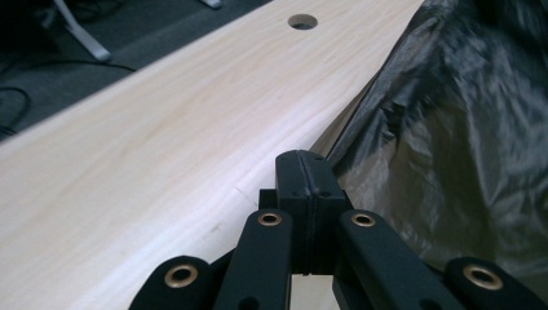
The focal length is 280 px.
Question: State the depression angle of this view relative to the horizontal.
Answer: approximately 55 deg

